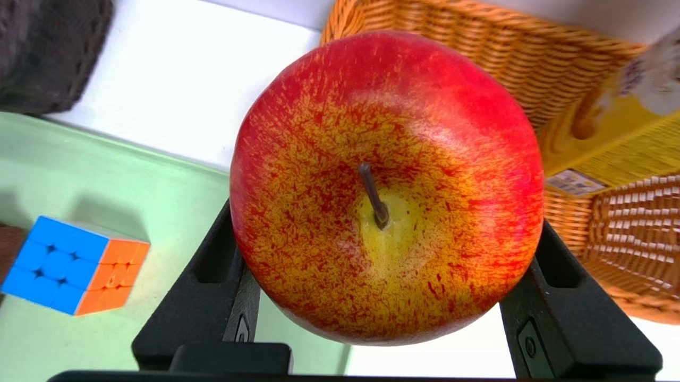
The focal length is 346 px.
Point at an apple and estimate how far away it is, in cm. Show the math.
Location: (388, 186)
Edges: (230, 188), (543, 188)
Span in pixels = 543 - 230 = 313 px
True span: about 6.6 cm
Depth = focal length * true span / span in pixels = 346 * 6.6 / 313 = 7.3 cm
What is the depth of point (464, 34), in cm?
27.0
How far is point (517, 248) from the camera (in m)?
0.070
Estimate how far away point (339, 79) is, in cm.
6.7
